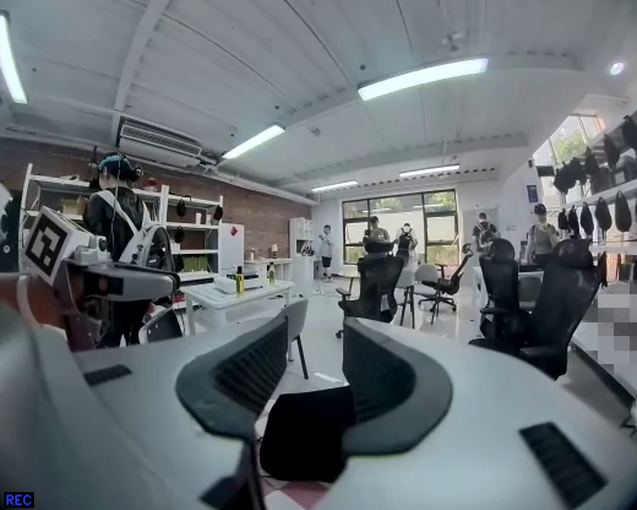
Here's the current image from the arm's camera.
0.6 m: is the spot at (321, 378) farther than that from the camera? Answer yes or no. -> Yes
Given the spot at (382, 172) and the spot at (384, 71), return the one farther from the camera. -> The spot at (382, 172)
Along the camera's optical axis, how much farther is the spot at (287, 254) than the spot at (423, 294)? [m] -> 3.10 m
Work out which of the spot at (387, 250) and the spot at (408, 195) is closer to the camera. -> The spot at (387, 250)
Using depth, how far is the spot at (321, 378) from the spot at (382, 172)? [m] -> 4.16 m
